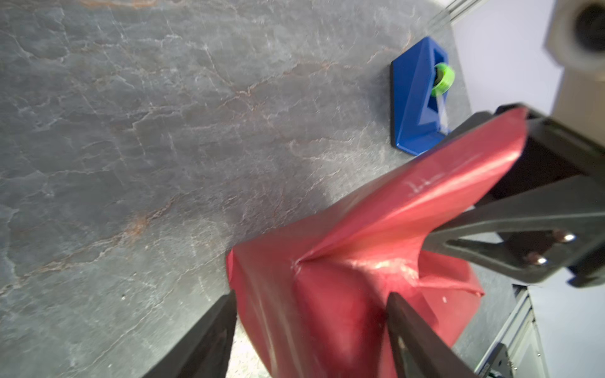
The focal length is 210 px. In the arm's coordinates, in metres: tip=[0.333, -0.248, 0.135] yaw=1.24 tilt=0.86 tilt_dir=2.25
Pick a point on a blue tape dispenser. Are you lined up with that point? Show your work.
Blue tape dispenser: pixel (416, 108)
Spot straight below the gripper: (304, 309)
Error right in the image: about 0.235 m
Error up in the image: about 0.203 m
Image right, in the arm's axes = (cos(yaw), sin(yaw)) = (cos(1.24), sin(1.24)) = (0.325, 0.946)
Image up, in the arm's axes = (-sin(yaw), cos(yaw)) = (-0.946, 0.325)
Move = error right * image right + error up * image up = 0.235 * (0.325, 0.946) + 0.203 * (-0.946, 0.325) = (-0.116, 0.288) m
Target = tip + move = (0.333, -0.248) + (-0.116, 0.288) = (0.217, 0.040) m
Distance to move = sqrt((-0.116)^2 + 0.288^2) = 0.310 m
Lined up (within 0.02 m)? 0.310 >= 0.02, so no
